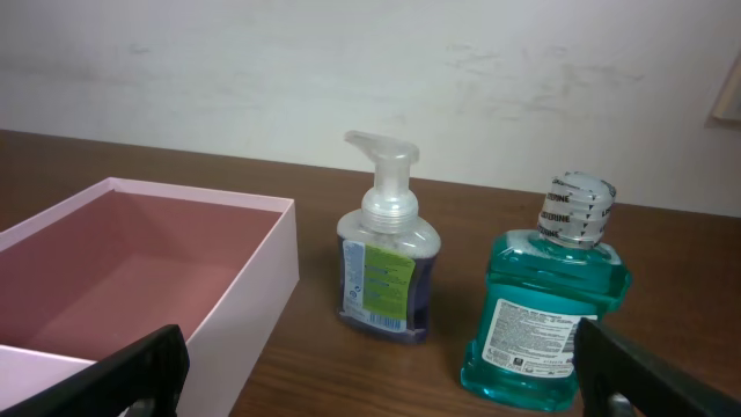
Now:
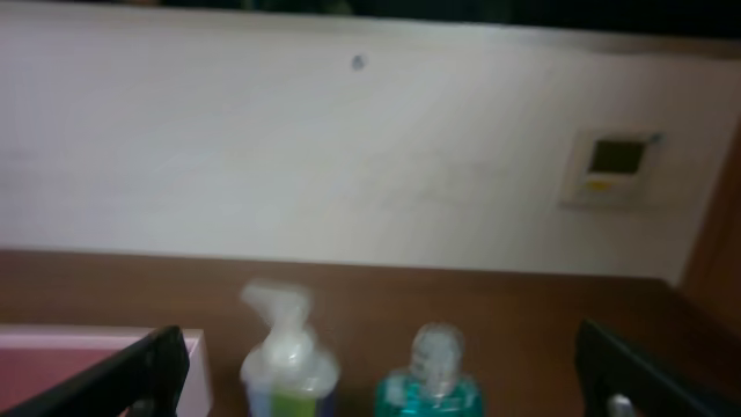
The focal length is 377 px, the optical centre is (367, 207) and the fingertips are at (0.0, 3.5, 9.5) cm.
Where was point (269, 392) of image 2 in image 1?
[366, 244]
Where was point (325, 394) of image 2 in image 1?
[428, 255]
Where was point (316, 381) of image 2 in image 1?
[420, 239]
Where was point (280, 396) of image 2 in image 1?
[379, 250]
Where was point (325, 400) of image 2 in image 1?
[425, 266]
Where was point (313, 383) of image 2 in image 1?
[416, 240]
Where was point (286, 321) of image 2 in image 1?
[390, 170]
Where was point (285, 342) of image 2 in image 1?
[388, 190]
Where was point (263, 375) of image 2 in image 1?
[361, 226]
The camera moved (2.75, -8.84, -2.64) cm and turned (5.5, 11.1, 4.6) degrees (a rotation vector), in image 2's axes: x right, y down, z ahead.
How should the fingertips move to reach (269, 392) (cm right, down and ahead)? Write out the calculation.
Match in image 1: (366, 244)
Lens distortion: small
Corrected for the turn = (366, 244) rotated by (-5.5, -11.1, -4.6) degrees = (296, 285)
Disparity in y = 285 - 392 = -107 px
Pixels from centre = 285 - 207 = 78 px
Depth = (focal length * move down - pixels from centre * move ahead) / disparity = (377 * (-8.84) - 78 * (-2.64)) / (-107) = (-3332.68 - (-205.92)) / (-107) = -3126.76 / (-107) = 29.2 cm
Right of the camera = (x - centre x) * depth / focal length = (269 - 367) * 29.2 / 377 = -7.6 cm
Down from the camera = (y - centre y) * depth / focal length = (392 - 207) * 29.2 / 377 = 14.3 cm
From the fingertips = (right, down, depth) - fingertips = (-7.6, 14.3, 29.2) - (0.0, 3.5, 9.5) = (-7.6, 10.8, 19.7) cm
Between the fingers? no
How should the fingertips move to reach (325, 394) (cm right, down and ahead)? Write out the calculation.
Match in image 1: (428, 255)
Lens distortion: small
Corrected for the turn = (428, 255) rotated by (-5.5, -11.1, -4.6) degrees = (360, 289)
Disparity in y = 289 - 394 = -105 px
Pixels from centre = 289 - 207 = 82 px
Depth = (focal length * move down - pixels from centre * move ahead) / disparity = (377 * (-8.84) - 82 * (-2.64)) / (-105) = (-3332.68 - (-216.48)) / (-105) = -3116.2 / (-105) = 29.7 cm
Right of the camera = (x - centre x) * depth / focal length = (325 - 367) * 29.7 / 377 = -3.3 cm
Down from the camera = (y - centre y) * depth / focal length = (394 - 207) * 29.7 / 377 = 14.7 cm
From the fingertips = (right, down, depth) - fingertips = (-3.3, 14.7, 29.7) - (0.0, 3.5, 9.5) = (-3.3, 11.2, 20.2) cm
Between the fingers? no
